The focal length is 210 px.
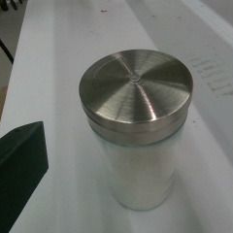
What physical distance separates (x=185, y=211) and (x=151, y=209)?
0.103 feet

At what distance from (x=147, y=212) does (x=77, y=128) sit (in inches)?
5.24

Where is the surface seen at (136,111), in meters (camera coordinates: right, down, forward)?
(0.011, -0.003, 0.113)

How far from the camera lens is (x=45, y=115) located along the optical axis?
0.295 m

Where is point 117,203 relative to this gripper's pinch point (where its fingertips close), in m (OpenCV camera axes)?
(-0.014, 0.078, 0.094)

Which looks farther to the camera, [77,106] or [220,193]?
[77,106]

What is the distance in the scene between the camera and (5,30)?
1827mm

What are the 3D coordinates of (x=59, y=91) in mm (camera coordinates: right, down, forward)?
(-85, -38, 324)

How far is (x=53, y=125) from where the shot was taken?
281 mm

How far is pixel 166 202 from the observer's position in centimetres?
20.0

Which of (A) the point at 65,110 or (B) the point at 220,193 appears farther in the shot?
(A) the point at 65,110

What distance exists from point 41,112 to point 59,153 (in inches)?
3.07

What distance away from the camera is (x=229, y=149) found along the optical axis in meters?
0.226

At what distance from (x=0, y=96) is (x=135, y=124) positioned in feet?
1.760

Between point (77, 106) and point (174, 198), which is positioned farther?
point (77, 106)

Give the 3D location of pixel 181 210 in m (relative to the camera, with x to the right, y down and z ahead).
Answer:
(0.060, 0.087, 0.193)

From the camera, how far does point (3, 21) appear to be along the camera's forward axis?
6.417ft

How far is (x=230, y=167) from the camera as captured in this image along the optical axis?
21.3 centimetres

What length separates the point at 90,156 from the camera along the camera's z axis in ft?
0.804

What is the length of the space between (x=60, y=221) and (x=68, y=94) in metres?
0.177

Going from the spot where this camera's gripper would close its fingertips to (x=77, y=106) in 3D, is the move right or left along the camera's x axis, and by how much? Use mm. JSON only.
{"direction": "left", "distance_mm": 69}

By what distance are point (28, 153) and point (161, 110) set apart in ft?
0.221

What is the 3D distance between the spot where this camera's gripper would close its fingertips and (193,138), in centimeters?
15.2

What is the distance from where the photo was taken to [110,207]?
204 millimetres
